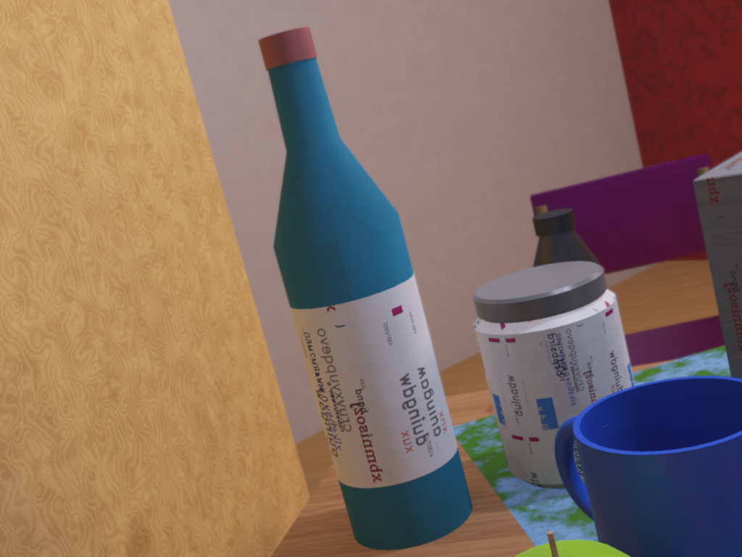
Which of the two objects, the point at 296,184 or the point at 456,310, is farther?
the point at 456,310

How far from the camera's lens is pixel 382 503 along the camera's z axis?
0.546 meters

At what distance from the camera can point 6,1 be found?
1.890 feet

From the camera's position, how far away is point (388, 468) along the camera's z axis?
540mm

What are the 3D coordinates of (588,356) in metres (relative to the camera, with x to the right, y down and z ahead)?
(0.126, 0.045, 0.549)

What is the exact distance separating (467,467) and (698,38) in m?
4.176

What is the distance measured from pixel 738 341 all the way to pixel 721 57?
13.637 ft

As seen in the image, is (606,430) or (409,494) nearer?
(606,430)

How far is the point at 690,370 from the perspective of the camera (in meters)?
0.712

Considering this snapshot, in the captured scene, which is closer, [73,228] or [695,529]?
[695,529]

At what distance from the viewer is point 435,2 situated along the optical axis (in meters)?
4.008

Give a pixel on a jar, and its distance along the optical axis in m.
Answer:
(548,357), 0.548 m

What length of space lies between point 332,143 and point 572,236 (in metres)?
0.235

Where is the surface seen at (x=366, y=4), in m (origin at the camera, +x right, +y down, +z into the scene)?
(-0.019, -1.099, 3.792)

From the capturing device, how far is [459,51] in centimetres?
408.4

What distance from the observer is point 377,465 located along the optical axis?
21.27 inches

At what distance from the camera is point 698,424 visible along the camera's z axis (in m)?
0.463

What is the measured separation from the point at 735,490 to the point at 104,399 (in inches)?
14.90
